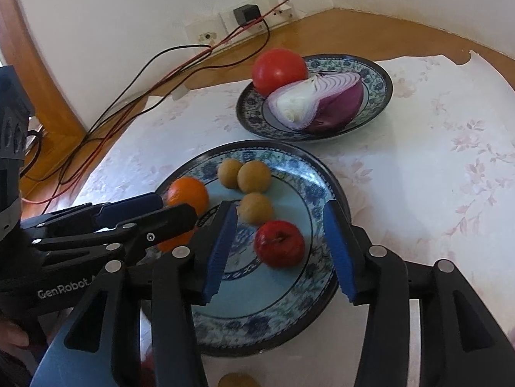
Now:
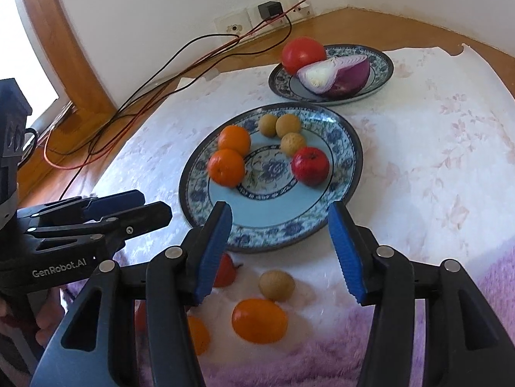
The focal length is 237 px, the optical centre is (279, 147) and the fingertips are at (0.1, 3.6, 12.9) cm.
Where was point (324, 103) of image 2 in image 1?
[303, 141]
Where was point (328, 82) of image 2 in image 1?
[306, 117]
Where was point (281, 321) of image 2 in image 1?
out of view
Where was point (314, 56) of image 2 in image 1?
[291, 74]
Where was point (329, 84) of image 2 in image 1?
[308, 119]
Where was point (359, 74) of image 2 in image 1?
[347, 104]
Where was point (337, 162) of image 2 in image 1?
[317, 232]
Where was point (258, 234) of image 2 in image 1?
[217, 327]
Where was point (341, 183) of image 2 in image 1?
[321, 268]
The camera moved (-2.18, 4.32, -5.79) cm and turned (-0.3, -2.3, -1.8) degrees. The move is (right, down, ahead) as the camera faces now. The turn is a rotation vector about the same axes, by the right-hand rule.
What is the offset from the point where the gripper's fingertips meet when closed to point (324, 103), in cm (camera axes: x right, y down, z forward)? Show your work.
Same point in image 1: (303, 141)
Lens distortion: small
Corrected for the turn = (303, 141) rotated by (0.3, 2.3, 1.8) degrees = (313, 141)
Disparity in y = 141 - 103 = 38 px
Pixels from centre = 141 - 147 = -6 px
Depth = (focal length × move down - pixels from centre × move ahead) / disparity = (237 × 4.32 - (-6) × (-5.79)) / 38 = (1023.84 - 34.74) / 38 = 989.1 / 38 = 26.0 cm
Right of the camera = (x - centre x) × depth / focal length = (324 - 279) × 26.0 / 237 = 4.9 cm
Down from the camera = (y - centre y) × depth / focal length = (103 - 147) × 26.0 / 237 = -4.8 cm
From the fingertips = (right, down, depth) - fingertips = (4.9, -4.8, 26.0) - (0.1, 3.6, 12.9) = (4.8, -8.4, 13.1) cm
Between the fingers? no
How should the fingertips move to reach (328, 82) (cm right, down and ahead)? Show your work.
Same point in image 1: (306, 117)
Lens distortion: small
Corrected for the turn = (306, 117) rotated by (0.3, 2.3, 1.8) degrees = (317, 117)
Disparity in y = 117 - 82 = 35 px
Pixels from centre = 117 - 147 = -30 px
Depth = (focal length × move down - pixels from centre × move ahead) / disparity = (237 × 4.32 - (-30) × (-5.79)) / 35 = (1023.84 - 173.7) / 35 = 850.14 / 35 = 24.3 cm
Right of the camera ≈ 5.2 cm
Down from the camera ≈ -6.9 cm
From the fingertips = (right, down, depth) - fingertips = (5.2, -6.9, 24.3) - (0.1, 3.6, 12.9) = (5.1, -10.5, 11.4) cm
Between the fingers? no
